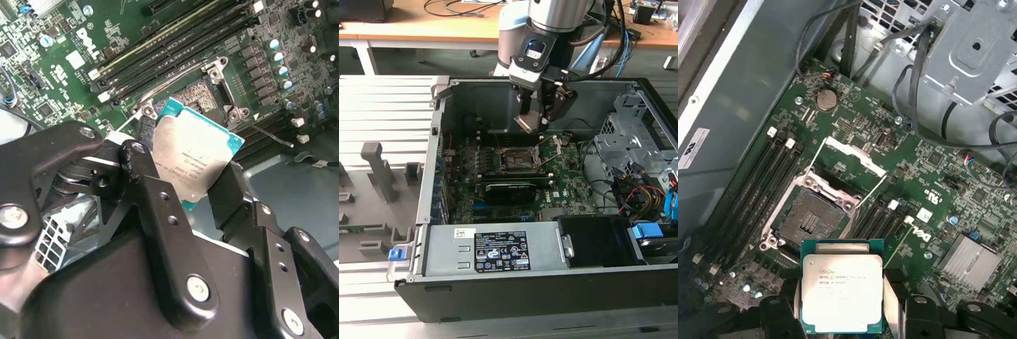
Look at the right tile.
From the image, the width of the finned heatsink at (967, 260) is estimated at 48 mm.
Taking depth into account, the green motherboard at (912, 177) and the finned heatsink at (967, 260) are 100 mm apart.
